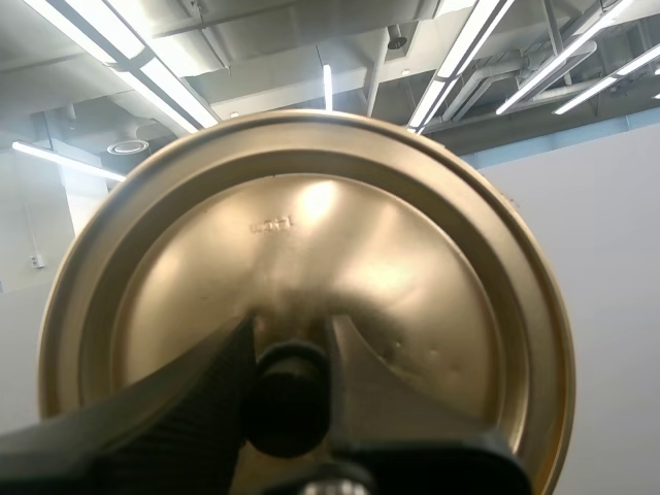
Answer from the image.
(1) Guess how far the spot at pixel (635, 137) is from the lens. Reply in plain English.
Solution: It's 0.50 m away.
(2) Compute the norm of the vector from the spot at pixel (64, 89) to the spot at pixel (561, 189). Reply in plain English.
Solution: Roughly 2.75 m.
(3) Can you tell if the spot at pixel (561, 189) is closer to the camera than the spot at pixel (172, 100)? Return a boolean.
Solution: True
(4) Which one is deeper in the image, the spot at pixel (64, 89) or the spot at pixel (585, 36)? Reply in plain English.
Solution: The spot at pixel (585, 36) lies farther out.
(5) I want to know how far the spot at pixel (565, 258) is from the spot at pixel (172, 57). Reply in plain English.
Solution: Best guess: 2.43 m.
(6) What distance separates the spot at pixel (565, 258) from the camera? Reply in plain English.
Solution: Estimated at 0.49 m.
